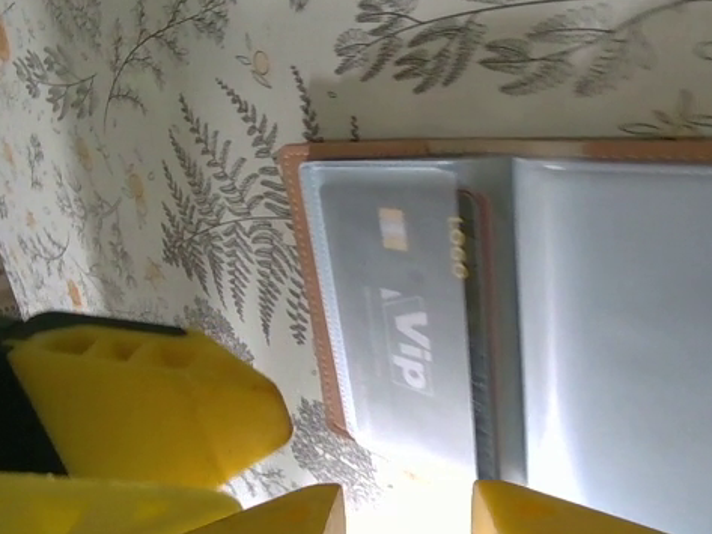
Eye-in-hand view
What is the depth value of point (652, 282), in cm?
10.8 cm.
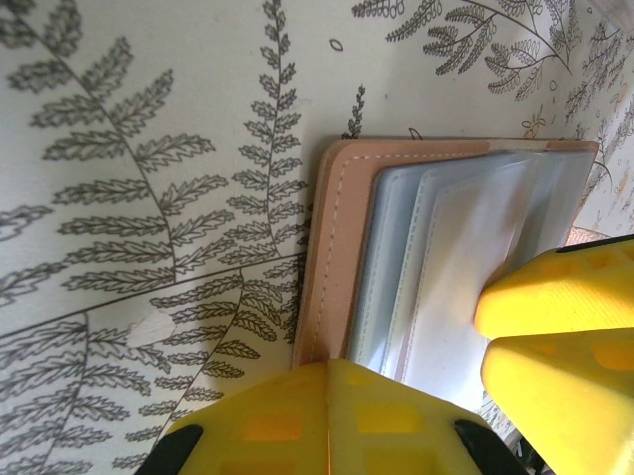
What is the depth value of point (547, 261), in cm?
13.3 cm.
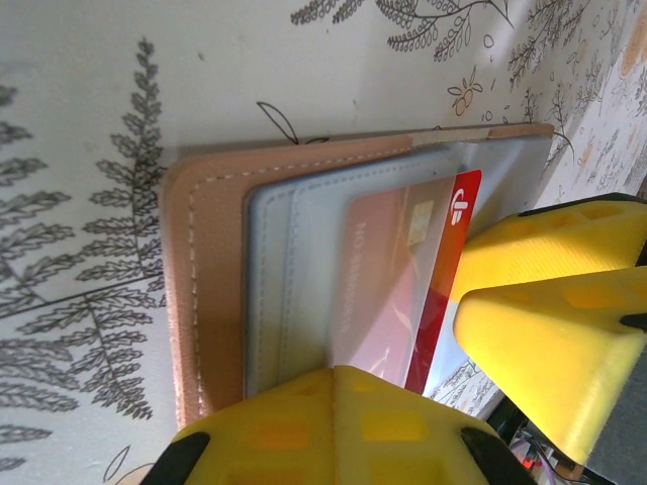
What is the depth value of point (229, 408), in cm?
7.1 cm.
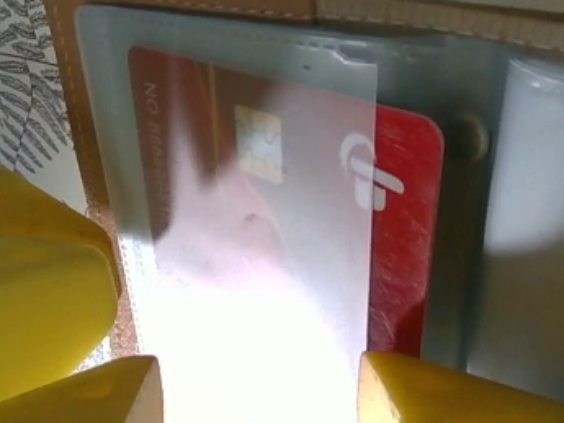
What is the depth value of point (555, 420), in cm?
7.3 cm.
